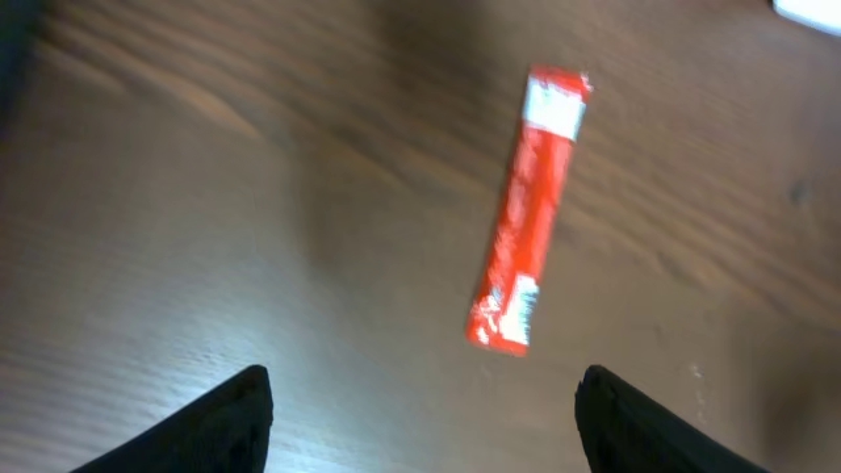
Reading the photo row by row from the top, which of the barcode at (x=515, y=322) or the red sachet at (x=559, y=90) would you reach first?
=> the red sachet
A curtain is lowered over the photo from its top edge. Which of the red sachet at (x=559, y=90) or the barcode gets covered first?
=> the red sachet
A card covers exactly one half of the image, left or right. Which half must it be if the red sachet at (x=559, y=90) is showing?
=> left
